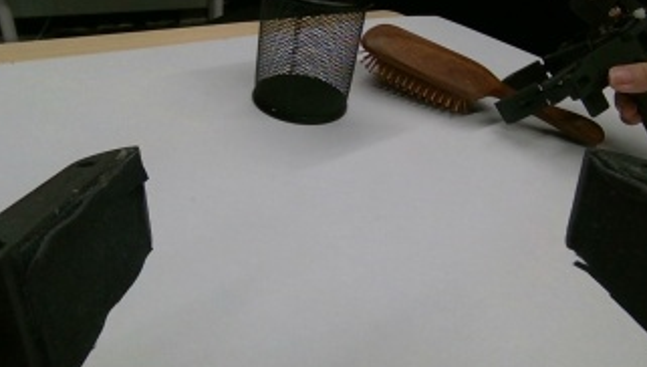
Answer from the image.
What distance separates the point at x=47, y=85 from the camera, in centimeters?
34.1

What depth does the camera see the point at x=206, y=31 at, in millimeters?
533

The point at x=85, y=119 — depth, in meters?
0.310

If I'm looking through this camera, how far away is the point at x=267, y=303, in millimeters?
211

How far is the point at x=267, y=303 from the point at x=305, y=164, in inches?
4.8

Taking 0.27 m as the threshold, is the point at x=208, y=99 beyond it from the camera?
yes

